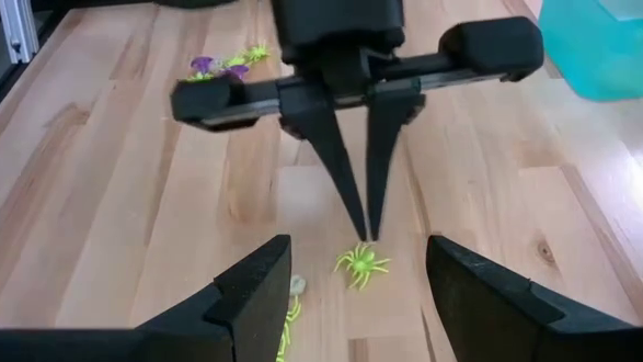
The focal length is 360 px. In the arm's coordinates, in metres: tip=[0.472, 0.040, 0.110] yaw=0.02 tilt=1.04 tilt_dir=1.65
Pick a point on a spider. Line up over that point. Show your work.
Spider: pixel (364, 264)
Going straight down, the gripper lands at: (370, 352)
Gap right in the picture ≈ -0.002 m
Gap up in the picture ≈ 0.051 m
Picture right, in the arm's axes = (cos(yaw), sin(yaw)) = (cos(0.02), sin(0.02)) = (1.000, 0.020)
Picture up, in the arm's axes = (-sin(yaw), cos(yaw)) = (-0.020, 1.000)
Move = gap right × picture right + gap up × picture up = -0.002 × (1.000, 0.020) + 0.051 × (-0.020, 1.000) = (-0.003, 0.051) m
New position = tip + move = (0.472, 0.040) + (-0.003, 0.051) = (0.469, 0.091) m
Length of the move = √((-0.003)² + 0.051²) = 0.051 m
Lined up to begin with (within 0.02 m)? 0.051 ≥ 0.02, so no
